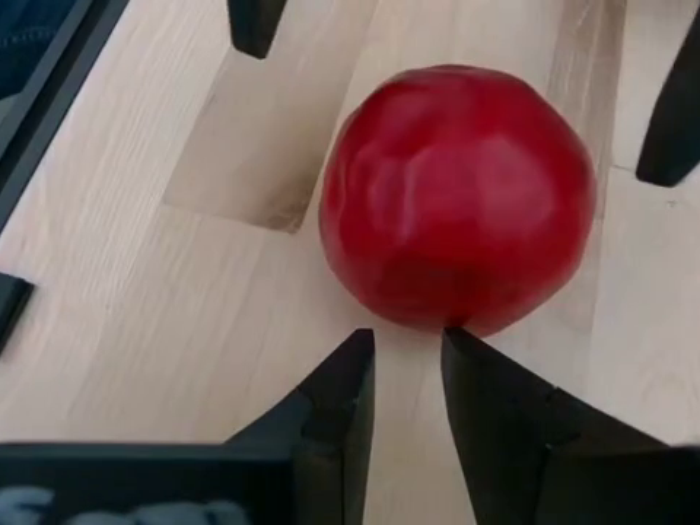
Input: Quick one: depth of the surface at [223, 139]? Roughly is fine.
Output: The camera depth at the surface at [223, 139] is 16 cm.
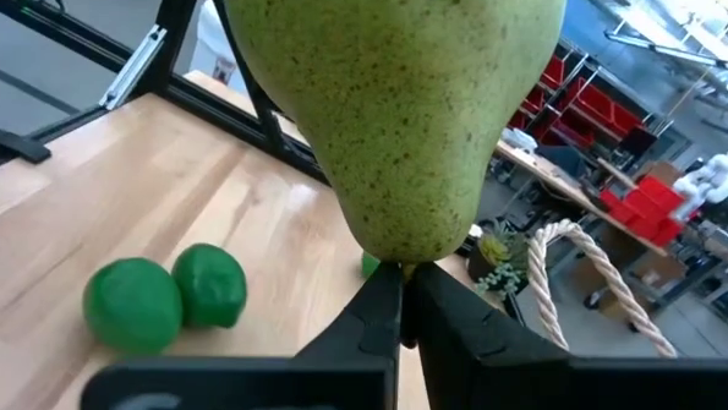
Input: Quick one: depth of the surface at [169, 206]? Roughly is fine.
Output: The camera depth at the surface at [169, 206] is 47 cm.
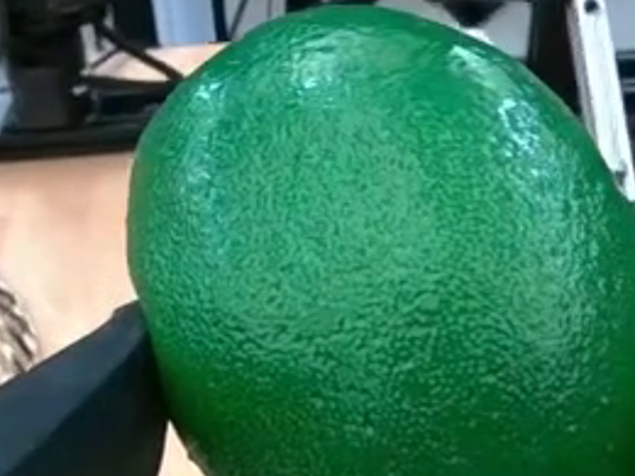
Input: Quick one: depth of the surface at [223, 274]? Roughly is fine.
Output: The camera depth at the surface at [223, 274] is 9 cm.
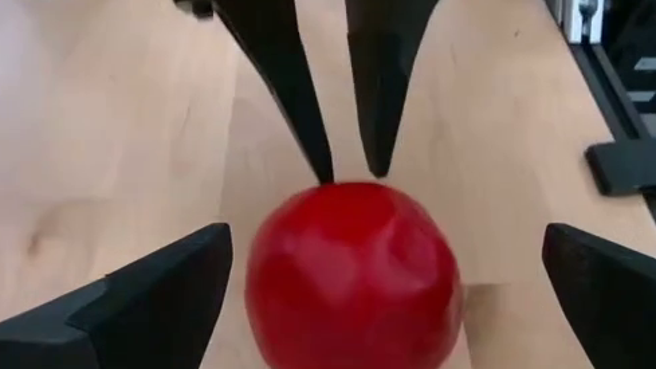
Input: Quick one: depth of the surface at [505, 2]? Roughly is fine.
Output: The camera depth at the surface at [505, 2] is 26 cm.
